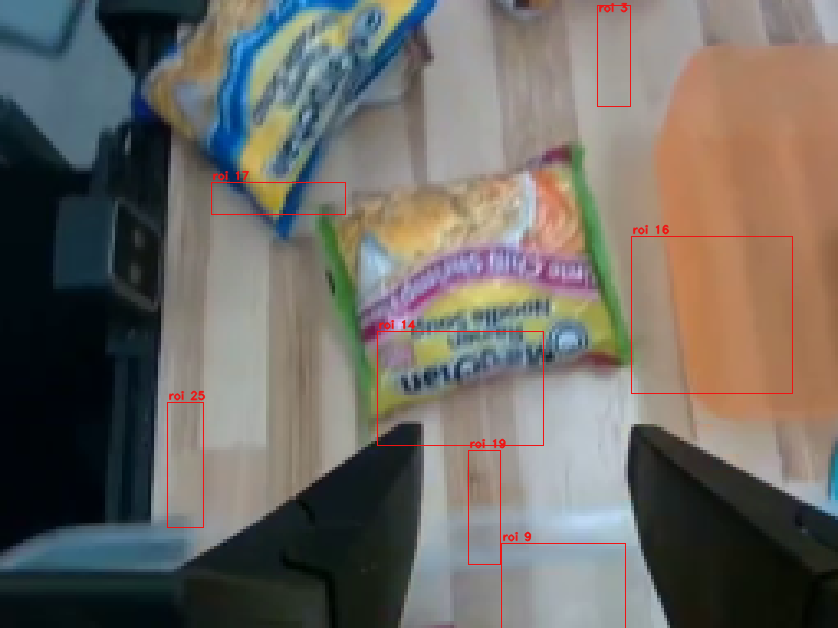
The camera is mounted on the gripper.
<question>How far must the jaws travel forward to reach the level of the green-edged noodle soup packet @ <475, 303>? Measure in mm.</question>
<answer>approx. 185 millimetres</answer>
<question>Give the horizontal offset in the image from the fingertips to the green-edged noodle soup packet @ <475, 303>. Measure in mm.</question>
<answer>7 millimetres left</answer>
